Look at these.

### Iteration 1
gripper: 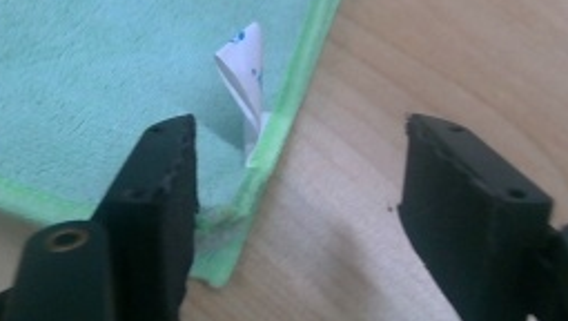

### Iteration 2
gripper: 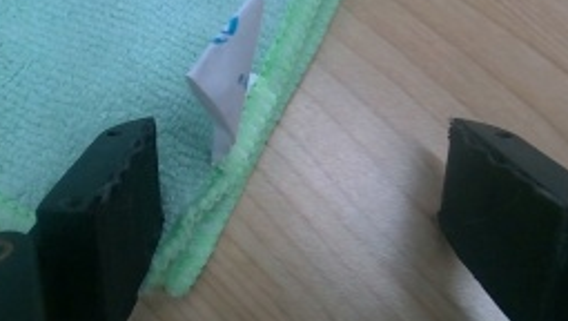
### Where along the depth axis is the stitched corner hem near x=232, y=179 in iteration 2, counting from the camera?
10.6 centimetres.

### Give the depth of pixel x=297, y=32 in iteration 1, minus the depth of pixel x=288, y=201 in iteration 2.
5.8 centimetres.

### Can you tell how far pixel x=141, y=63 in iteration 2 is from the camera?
9.9 centimetres.

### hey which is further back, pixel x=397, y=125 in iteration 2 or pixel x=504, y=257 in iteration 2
Pixel x=397, y=125 in iteration 2.

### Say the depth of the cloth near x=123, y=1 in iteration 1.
17.0 centimetres.

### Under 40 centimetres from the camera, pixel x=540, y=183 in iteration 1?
Yes.

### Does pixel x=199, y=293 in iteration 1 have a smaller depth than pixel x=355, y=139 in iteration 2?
No.

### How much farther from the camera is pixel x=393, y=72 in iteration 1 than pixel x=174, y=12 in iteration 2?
5.9 centimetres.

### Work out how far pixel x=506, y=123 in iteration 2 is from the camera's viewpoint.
11.6 centimetres.

